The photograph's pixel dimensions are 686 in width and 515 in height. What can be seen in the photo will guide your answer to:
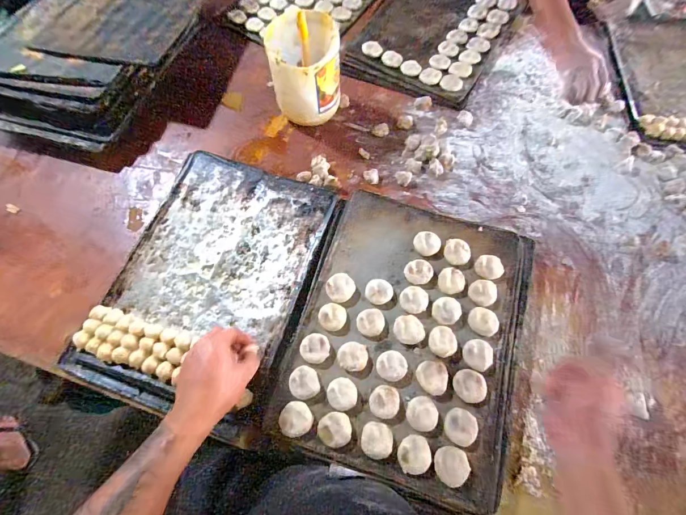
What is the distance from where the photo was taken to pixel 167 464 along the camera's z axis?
373 mm

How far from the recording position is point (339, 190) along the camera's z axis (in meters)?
0.656

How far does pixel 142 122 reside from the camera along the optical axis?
0.727 meters

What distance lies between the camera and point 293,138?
74.3 centimetres

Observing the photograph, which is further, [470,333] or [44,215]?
[44,215]

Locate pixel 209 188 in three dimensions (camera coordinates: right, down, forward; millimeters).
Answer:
(-275, -143, 666)

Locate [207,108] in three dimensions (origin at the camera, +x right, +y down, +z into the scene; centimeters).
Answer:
(-31.9, -35.3, 76.4)

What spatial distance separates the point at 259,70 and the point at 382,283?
63.7 cm

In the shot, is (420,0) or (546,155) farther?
(420,0)

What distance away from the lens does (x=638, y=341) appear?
565 millimetres

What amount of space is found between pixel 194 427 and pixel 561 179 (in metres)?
0.813

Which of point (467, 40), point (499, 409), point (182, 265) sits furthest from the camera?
point (467, 40)

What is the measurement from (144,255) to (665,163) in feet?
3.547

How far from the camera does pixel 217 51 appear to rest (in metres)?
0.795

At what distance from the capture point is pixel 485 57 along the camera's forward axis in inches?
30.94

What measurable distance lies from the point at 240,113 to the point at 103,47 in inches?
11.81

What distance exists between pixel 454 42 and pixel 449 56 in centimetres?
5.3

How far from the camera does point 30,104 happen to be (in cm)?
67.2

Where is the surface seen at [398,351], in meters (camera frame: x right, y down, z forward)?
(0.091, 0.154, 0.530)

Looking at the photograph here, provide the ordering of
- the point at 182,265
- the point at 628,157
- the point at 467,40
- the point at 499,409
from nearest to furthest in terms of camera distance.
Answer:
the point at 499,409, the point at 182,265, the point at 628,157, the point at 467,40

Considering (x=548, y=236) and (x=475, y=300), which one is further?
(x=548, y=236)

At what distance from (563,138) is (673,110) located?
0.257 meters

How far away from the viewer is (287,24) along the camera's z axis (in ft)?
2.129
